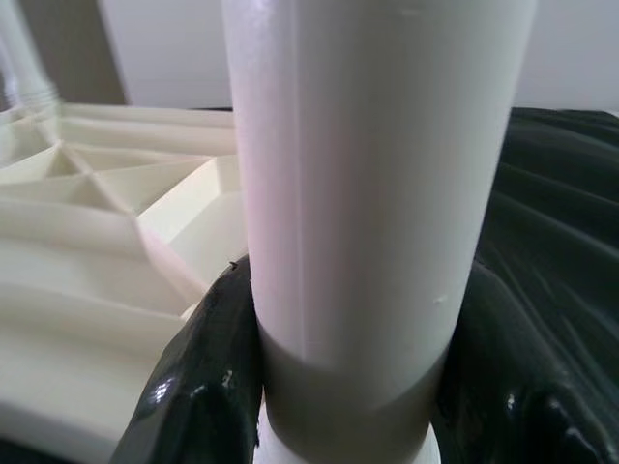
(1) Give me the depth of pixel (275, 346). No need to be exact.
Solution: 6 centimetres.
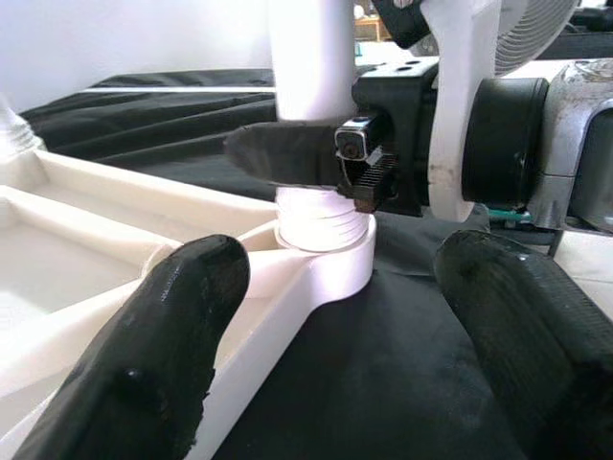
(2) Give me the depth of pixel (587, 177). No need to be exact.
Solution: 12 centimetres.
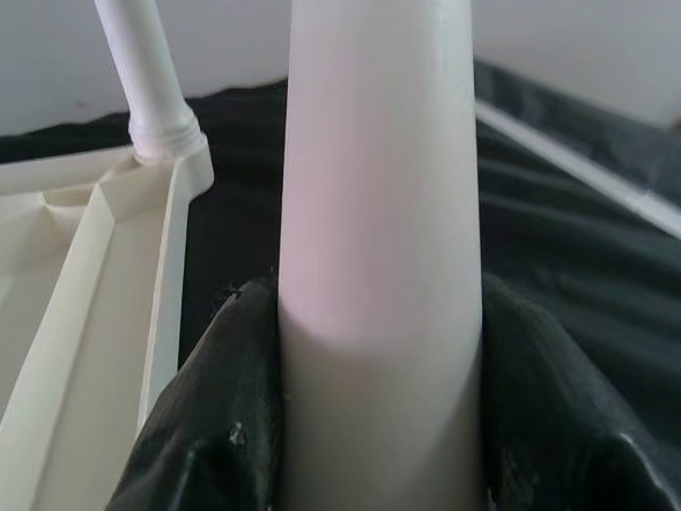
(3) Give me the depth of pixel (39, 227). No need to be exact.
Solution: 27 centimetres.
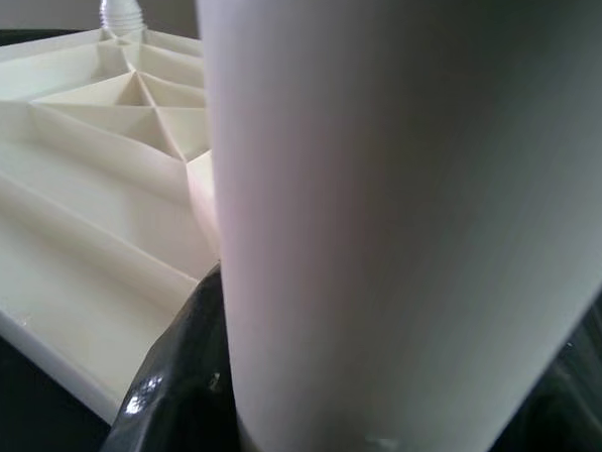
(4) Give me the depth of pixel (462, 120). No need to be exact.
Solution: 4 centimetres.
